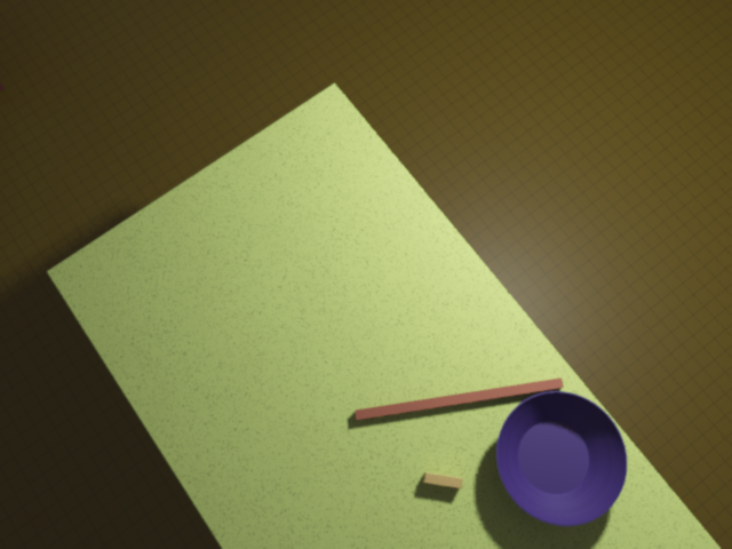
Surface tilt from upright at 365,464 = 90°
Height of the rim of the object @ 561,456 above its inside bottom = 42 millimetres
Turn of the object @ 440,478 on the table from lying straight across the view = 9°
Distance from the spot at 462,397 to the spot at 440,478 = 116 millimetres
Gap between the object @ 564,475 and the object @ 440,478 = 53 millimetres
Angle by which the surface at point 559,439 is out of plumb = 90°
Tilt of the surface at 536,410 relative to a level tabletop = 48°
